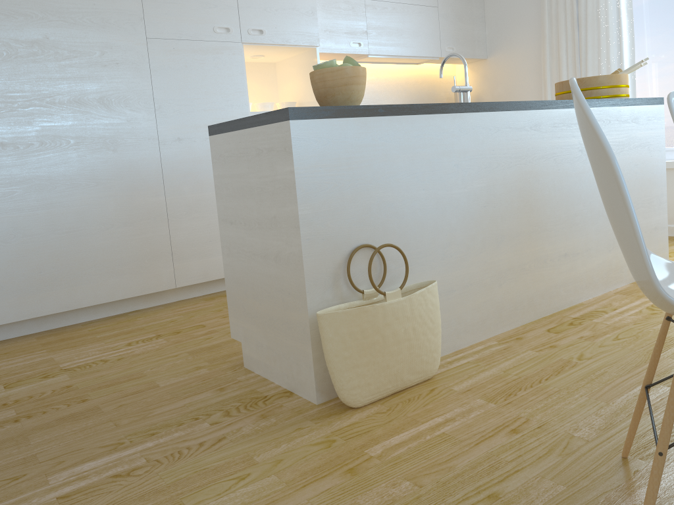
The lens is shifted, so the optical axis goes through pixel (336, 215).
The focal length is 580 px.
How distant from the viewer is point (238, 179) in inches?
83.1

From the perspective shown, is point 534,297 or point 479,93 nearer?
point 534,297

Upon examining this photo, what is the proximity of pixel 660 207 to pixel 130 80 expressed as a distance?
3010mm

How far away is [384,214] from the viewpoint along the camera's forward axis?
6.62 ft

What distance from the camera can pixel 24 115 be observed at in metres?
2.95

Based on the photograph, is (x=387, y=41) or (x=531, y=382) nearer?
(x=531, y=382)

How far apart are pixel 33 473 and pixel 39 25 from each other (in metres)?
2.28

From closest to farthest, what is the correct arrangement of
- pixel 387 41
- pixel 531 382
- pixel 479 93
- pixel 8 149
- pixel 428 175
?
pixel 531 382 < pixel 428 175 < pixel 8 149 < pixel 387 41 < pixel 479 93

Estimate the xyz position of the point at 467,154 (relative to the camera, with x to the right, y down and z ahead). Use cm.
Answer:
(51, -24, 226)

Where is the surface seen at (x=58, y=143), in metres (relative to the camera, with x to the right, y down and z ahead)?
(-1.46, -0.38, 3.05)

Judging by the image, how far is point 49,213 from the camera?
3033mm

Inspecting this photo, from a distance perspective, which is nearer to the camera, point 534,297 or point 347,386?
point 347,386

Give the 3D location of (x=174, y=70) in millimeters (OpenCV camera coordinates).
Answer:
(-948, -849, 3405)

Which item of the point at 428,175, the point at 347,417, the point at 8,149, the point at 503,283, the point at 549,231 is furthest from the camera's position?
the point at 8,149

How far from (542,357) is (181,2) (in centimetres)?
275

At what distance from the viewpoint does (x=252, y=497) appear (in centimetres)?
139

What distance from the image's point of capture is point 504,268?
2.41m

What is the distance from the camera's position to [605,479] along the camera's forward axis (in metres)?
1.33

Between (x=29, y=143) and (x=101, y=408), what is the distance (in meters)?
1.61

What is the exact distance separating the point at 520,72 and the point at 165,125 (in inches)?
125

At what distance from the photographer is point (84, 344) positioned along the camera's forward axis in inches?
110

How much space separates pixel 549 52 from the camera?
4.75 meters

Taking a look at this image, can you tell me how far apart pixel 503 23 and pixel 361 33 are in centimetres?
147
